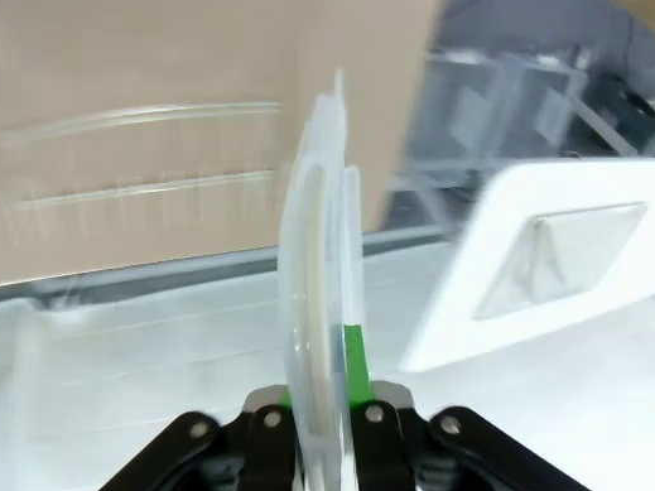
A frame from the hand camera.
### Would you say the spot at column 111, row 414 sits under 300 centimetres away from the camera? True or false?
True

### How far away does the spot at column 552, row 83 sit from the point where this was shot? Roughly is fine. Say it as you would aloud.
One hundred fifty-eight centimetres

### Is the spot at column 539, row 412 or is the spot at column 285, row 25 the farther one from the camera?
The spot at column 539, row 412

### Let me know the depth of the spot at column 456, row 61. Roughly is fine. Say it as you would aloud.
One hundred forty-three centimetres

